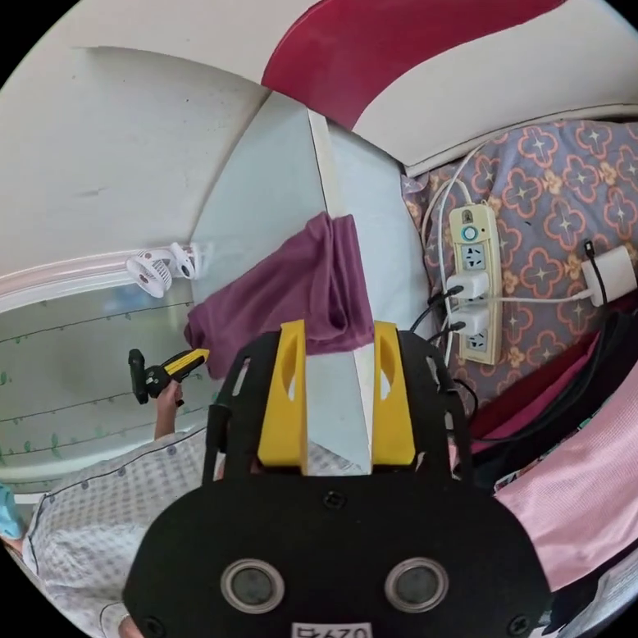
the depth at the point at (394, 435)?
A. 0.063 meters B. 0.133 meters
A
I want the depth gap: how far behind the point at (165, 224) is the point at (181, 300)?
A. 0.327 meters B. 0.489 meters
A
What's the distance to the point at (524, 398) from the camera position?
A. 1.024 meters B. 0.270 meters C. 0.138 meters D. 0.526 meters
B
I want to know how far the point at (501, 253) is from the camera.
A. 0.073 meters B. 0.578 meters C. 0.146 meters D. 0.290 meters
D
The point at (349, 277) is how far from the camera?
A. 0.231 meters B. 0.106 meters
A
Depth to the point at (196, 404), please.
A. 0.266 meters B. 1.048 meters C. 0.528 meters
B
